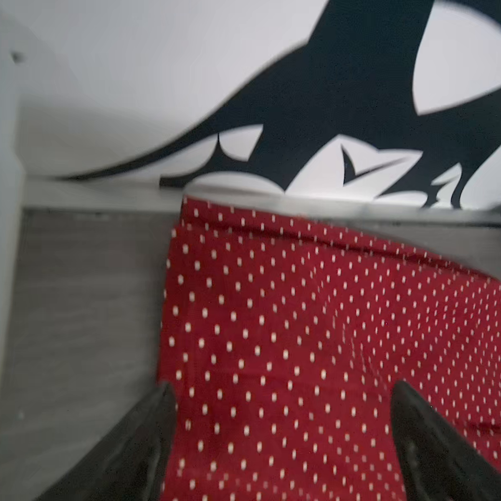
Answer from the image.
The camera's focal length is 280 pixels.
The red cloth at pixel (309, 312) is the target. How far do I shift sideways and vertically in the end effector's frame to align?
Right: 2.7 cm, then down: 5.8 cm.

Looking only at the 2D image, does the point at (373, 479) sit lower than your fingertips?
Yes.

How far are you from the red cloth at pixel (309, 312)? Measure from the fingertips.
Approximately 12.8 cm.

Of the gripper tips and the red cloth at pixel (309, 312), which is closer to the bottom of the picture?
The gripper tips.

